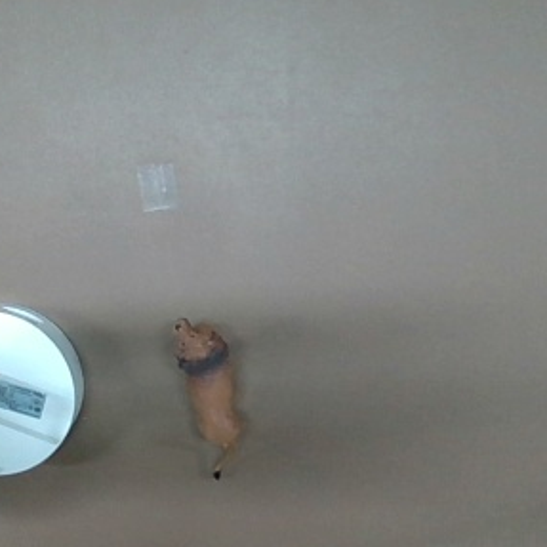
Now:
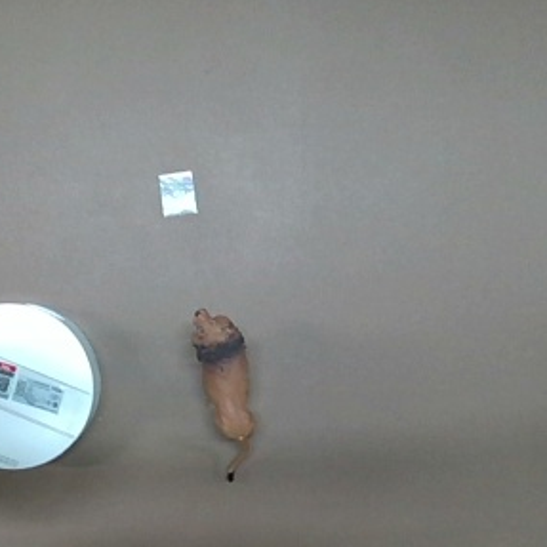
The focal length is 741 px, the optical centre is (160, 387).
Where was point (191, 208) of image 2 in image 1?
[172, 202]
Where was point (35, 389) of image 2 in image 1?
[16, 395]
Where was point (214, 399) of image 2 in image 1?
[197, 408]
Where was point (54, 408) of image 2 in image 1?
[36, 413]
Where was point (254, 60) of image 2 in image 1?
[237, 38]
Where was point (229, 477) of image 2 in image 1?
[216, 475]
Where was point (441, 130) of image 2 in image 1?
[438, 113]
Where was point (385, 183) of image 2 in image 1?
[378, 172]
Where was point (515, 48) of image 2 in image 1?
[522, 20]
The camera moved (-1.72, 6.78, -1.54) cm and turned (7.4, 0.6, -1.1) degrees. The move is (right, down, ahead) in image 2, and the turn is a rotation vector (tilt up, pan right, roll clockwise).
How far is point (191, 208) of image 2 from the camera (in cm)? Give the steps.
In image 1: (172, 202)
Lens distortion: small
With the camera's turn undone = (172, 202) rotated by (-7.4, -0.6, 1.1) degrees = (167, 301)
Parallax in y = 301 - 208 = 93 px
Pixels from centre = 301 - 387 = -86 px
Depth = (focal length × move down - pixels from centre × move ahead) / parallax = (741 × 6.78 - (-86) × (-1.54)) / 93 = (5023.98 - 132.44) / 93 = 4891.54 / 93 = 52.6 cm
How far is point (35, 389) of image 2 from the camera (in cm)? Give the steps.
In image 1: (16, 395)
Lens distortion: small
With the camera's turn undone = (16, 395) rotated by (-7.4, -0.6, 1.1) degrees = (5, 489)
Parallax in y = 489 - 389 = 100 px
Pixels from centre = 489 - 387 = 102 px
Depth = (focal length × move down - pixels from centre × move ahead) / parallax = (741 × 6.78 - 102 × (-1.54)) / 100 = (5023.98 - (-157.08)) / 100 = 5181.06 / 100 = 51.8 cm
